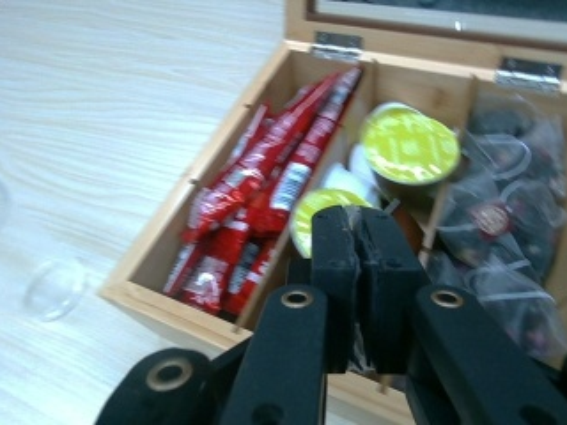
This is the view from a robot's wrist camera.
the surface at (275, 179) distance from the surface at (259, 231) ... 33 millimetres.
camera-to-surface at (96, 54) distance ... 486 millimetres.
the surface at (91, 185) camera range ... 360 millimetres.
